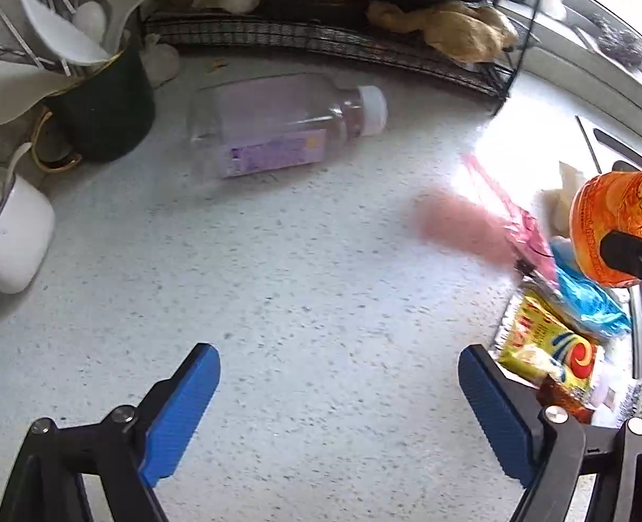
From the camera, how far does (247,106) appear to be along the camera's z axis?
0.197 metres

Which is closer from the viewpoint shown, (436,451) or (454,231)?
(436,451)

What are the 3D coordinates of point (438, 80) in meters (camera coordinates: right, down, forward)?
(0.121, -0.189, 0.287)

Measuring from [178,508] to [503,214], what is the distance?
290 millimetres

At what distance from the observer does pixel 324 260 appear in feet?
0.666

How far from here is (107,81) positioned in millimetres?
167

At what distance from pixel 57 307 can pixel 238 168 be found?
169 mm

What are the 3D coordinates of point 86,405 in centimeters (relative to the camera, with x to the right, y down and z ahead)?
(-15.3, 9.4, 15.5)

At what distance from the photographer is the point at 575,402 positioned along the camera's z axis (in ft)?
0.525

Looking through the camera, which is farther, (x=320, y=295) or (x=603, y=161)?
(x=603, y=161)

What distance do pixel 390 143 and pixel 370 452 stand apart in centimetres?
22.0

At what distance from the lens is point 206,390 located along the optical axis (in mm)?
97

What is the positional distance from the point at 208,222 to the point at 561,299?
0.255 m

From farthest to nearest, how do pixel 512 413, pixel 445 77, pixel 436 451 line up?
1. pixel 445 77
2. pixel 436 451
3. pixel 512 413

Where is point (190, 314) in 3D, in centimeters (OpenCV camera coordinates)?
(-7.9, 3.3, 18.5)

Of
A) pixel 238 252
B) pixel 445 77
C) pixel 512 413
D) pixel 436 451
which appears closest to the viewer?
pixel 512 413

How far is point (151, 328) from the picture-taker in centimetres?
18.0

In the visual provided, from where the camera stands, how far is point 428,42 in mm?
212

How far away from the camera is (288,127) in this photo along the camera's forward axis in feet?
0.633

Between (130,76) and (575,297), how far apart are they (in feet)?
1.205

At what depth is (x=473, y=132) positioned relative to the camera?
259mm

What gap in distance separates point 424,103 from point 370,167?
0.104 m
